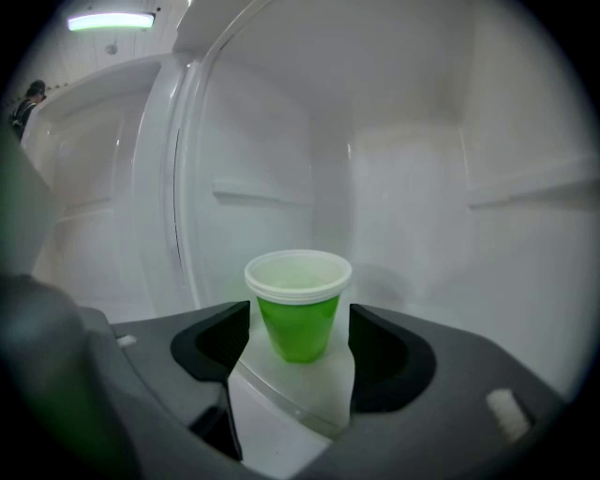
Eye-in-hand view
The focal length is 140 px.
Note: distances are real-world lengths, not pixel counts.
Q: Find the distance between point (213, 279) and point (212, 191).
A: roughly 77 millimetres
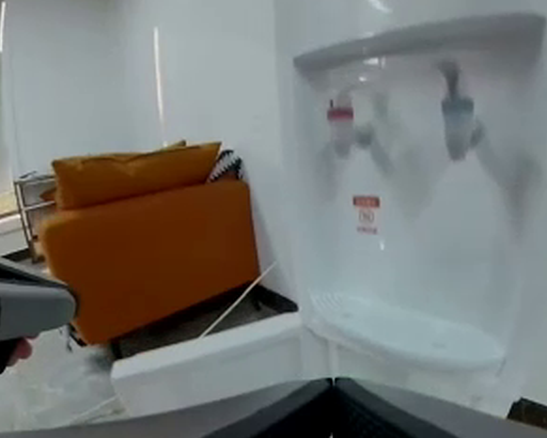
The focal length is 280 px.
Q: Find the distance between point (224, 284) and the tray at pixel (414, 331).
A: roughly 850 millimetres
